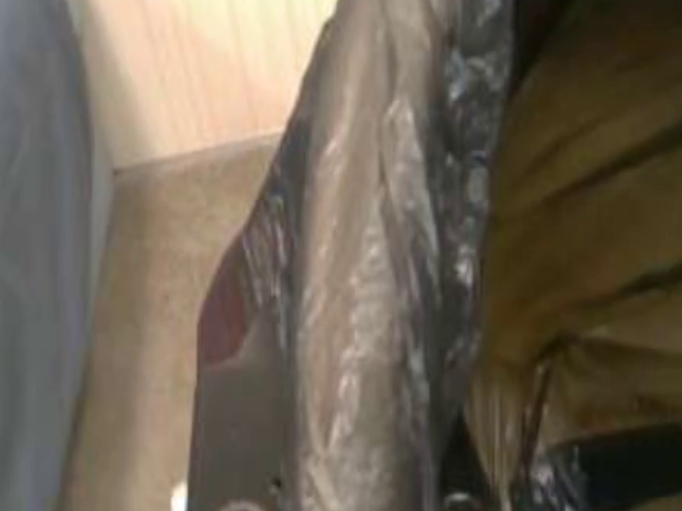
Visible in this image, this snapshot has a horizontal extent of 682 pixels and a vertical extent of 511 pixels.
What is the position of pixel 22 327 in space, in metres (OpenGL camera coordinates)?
(-0.232, -0.039, -0.525)

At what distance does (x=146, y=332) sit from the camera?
79.6 cm

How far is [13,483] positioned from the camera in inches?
18.95

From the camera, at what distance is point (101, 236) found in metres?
0.849

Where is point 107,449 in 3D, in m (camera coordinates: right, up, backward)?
(-0.227, -0.143, -0.707)

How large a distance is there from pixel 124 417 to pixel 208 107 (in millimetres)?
324

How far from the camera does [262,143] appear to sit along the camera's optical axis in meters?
0.955

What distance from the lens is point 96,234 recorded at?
2.674ft

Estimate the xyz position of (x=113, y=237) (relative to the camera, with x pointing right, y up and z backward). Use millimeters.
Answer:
(-277, 15, -897)

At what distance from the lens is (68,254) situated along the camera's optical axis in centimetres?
64.6

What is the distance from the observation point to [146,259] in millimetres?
866

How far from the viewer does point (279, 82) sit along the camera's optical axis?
3.009ft

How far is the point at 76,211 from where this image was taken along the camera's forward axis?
687mm
